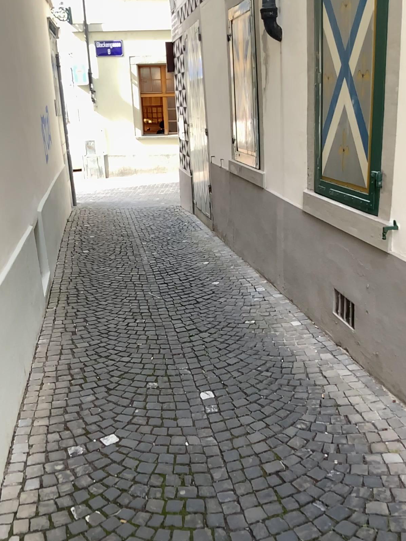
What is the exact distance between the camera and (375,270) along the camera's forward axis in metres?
3.11

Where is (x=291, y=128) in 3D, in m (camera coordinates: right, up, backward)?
(0.69, 1.12, -4.26)

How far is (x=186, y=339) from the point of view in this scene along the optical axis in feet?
13.2

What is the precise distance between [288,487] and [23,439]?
1.36 metres

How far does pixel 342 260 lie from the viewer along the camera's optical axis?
355cm

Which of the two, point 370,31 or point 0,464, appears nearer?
point 0,464

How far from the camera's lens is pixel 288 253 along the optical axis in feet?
15.1

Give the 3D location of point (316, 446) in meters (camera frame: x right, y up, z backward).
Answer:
(0.56, -0.87, -2.65)

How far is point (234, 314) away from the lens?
4483mm

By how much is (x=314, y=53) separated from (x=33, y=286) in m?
2.61

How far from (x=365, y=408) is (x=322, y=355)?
2.42 ft

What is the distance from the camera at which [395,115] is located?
274cm

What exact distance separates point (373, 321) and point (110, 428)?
64.6 inches

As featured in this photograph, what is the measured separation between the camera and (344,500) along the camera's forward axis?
227 centimetres

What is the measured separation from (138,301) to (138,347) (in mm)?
995

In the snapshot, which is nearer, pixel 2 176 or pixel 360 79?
pixel 360 79

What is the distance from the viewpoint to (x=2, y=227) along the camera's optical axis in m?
3.11

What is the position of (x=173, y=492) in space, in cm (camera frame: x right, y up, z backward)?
(-13, -99, -239)

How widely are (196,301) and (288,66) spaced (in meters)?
2.07

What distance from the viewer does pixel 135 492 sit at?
238 centimetres

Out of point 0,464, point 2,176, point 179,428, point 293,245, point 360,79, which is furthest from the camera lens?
point 293,245

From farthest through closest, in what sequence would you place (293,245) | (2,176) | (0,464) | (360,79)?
1. (293,245)
2. (2,176)
3. (360,79)
4. (0,464)

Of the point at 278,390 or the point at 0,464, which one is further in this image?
the point at 278,390
